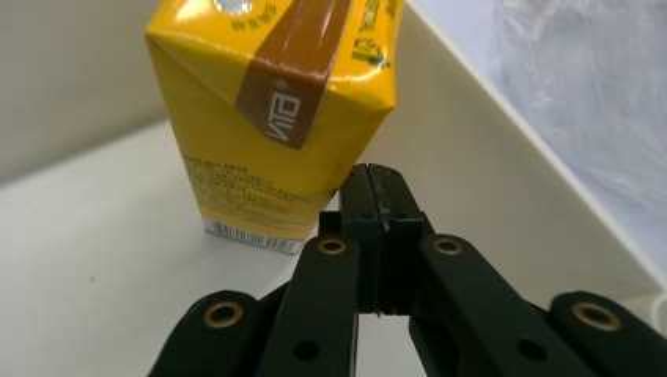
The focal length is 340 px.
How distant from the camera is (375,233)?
0.253 ft

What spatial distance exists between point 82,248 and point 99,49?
0.250ft

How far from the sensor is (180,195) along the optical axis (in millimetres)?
149

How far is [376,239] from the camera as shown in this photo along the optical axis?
78 mm

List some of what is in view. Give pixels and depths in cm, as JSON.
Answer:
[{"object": "yellow drink carton", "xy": [276, 118], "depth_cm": 6.5}]

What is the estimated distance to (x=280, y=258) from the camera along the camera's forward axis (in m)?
0.149

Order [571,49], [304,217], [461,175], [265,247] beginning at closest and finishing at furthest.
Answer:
[304,217] → [461,175] → [265,247] → [571,49]

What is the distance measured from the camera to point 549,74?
0.665 feet

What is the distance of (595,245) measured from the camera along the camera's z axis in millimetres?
99

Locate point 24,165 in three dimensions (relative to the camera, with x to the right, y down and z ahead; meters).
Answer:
(-0.123, -0.009, 0.134)

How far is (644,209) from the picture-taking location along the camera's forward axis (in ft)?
0.679

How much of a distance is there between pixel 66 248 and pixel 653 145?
28.2cm

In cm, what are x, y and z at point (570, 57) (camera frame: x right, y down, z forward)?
(13.4, -7.5, 19.2)

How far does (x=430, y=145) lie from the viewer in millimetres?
130

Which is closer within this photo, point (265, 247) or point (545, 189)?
point (545, 189)

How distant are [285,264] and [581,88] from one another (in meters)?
0.190

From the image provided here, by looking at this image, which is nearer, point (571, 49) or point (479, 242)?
point (479, 242)

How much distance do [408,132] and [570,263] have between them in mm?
71
